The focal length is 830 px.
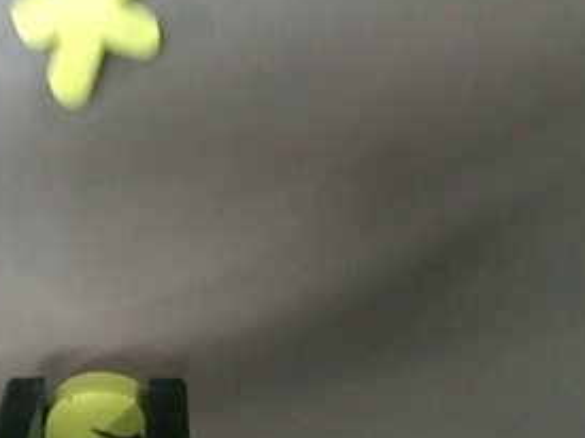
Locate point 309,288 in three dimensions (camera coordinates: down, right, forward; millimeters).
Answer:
(14, 3, 179)

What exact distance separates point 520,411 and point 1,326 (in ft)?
0.367

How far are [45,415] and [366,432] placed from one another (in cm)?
6.9

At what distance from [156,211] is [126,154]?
0.013 metres

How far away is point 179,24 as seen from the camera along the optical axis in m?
0.162

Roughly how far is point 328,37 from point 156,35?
0.036 metres

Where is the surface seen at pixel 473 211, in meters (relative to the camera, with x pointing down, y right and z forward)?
(-0.002, 0.037, 0.181)

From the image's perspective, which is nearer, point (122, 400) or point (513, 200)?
point (122, 400)

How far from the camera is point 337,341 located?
0.183 metres

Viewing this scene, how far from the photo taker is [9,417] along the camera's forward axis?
143 mm

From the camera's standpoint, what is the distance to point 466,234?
0.598 ft

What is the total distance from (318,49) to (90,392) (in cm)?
8.1

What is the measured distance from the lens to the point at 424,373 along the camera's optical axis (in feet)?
0.614

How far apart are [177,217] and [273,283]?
2.4cm

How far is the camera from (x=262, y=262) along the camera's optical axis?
17.6cm

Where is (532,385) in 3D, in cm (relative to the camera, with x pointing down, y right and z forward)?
(3.5, 5.0, 19.2)

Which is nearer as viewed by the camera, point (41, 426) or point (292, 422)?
point (41, 426)

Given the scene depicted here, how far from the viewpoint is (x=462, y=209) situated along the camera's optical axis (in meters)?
0.181

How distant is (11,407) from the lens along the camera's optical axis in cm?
14.7

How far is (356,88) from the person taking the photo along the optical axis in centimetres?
17.1
